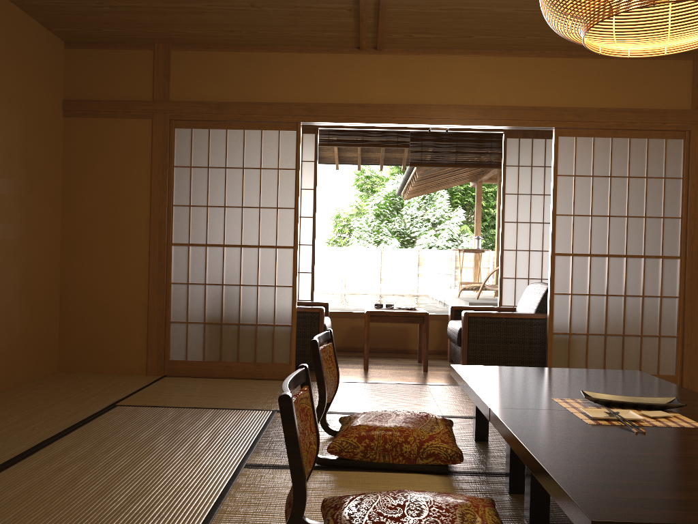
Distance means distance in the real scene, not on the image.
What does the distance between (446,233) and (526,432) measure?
15.4m

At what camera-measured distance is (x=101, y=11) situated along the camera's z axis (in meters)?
3.98

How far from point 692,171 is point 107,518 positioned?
4.43 metres

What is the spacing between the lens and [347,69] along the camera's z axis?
4.52m

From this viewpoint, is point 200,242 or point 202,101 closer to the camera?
point 202,101

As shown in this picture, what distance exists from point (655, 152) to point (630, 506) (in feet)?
25.0

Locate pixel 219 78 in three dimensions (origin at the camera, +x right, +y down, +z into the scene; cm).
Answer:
(-98, -147, 454)

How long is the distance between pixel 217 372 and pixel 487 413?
278 centimetres

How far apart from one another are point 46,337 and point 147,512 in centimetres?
281

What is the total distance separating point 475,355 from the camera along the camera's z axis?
4.87 metres

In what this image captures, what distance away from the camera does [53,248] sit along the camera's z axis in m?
4.48

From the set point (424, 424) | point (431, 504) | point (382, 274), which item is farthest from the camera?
point (382, 274)

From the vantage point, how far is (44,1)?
3844mm

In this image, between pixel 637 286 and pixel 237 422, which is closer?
pixel 237 422

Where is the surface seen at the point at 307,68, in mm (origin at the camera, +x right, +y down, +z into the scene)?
(-309, -1537, 4525)

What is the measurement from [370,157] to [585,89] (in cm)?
361

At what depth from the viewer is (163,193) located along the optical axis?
4.55m

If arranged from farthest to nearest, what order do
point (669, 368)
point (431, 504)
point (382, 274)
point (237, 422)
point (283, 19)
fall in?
point (382, 274) → point (669, 368) → point (283, 19) → point (237, 422) → point (431, 504)

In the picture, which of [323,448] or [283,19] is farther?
[283,19]

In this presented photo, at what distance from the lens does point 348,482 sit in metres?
2.43

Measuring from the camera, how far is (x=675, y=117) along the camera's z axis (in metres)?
4.45

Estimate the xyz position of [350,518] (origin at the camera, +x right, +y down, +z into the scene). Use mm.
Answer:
(3, 696, 1720)

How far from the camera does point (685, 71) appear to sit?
4.46m
